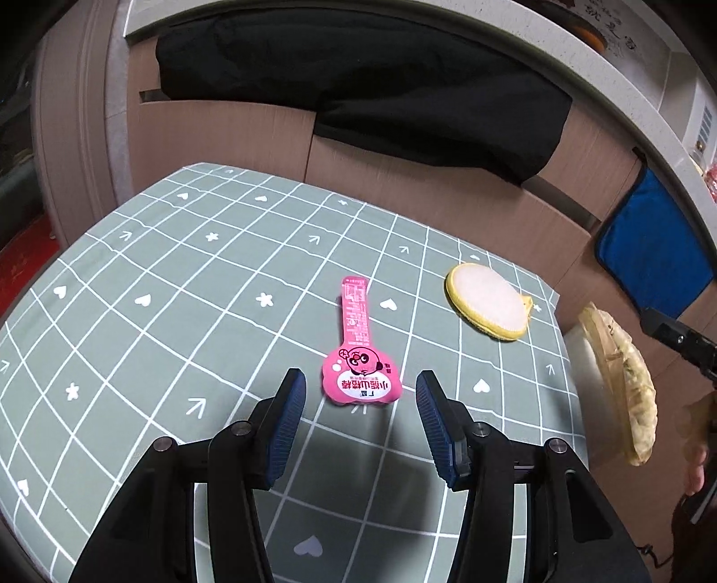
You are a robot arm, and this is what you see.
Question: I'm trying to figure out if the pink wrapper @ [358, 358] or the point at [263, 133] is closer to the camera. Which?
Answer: pink wrapper @ [358, 358]

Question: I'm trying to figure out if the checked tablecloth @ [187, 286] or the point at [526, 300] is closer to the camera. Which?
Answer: checked tablecloth @ [187, 286]

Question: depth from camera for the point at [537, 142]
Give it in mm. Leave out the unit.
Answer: 228

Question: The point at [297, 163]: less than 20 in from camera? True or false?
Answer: True.

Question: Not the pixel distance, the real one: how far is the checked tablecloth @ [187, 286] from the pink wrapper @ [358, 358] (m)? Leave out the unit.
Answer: 0.15

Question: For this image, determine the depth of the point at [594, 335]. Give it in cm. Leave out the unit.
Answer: 25

